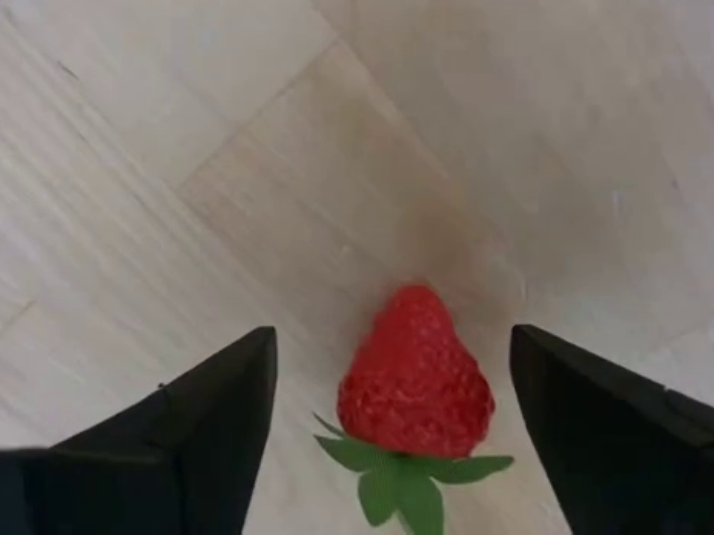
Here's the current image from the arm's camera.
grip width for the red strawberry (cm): 3.0
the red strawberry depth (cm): 9.6
